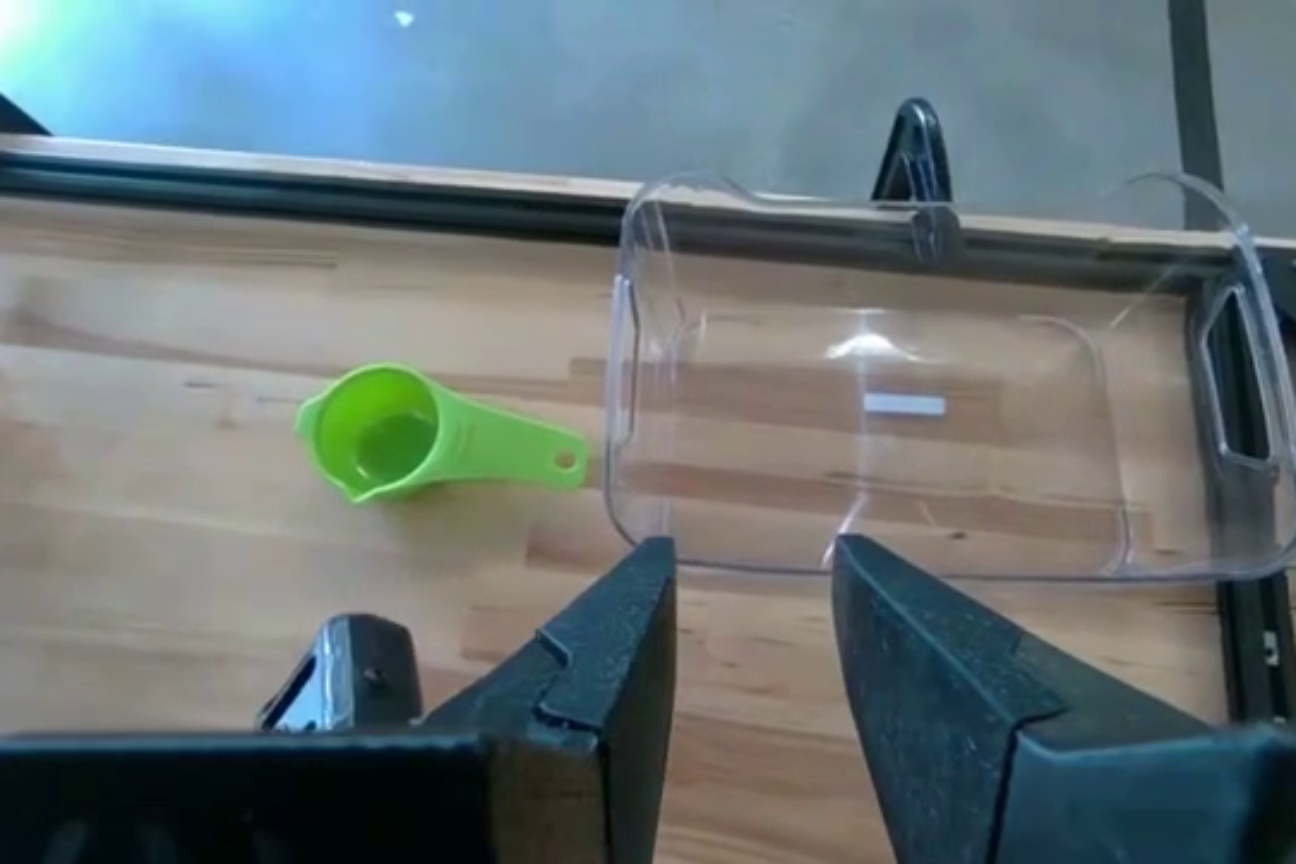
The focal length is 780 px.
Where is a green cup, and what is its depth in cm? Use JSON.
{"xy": [399, 435], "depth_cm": 40.4}
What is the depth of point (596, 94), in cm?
154.0
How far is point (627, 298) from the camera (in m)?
0.319
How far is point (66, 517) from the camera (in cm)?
40.3
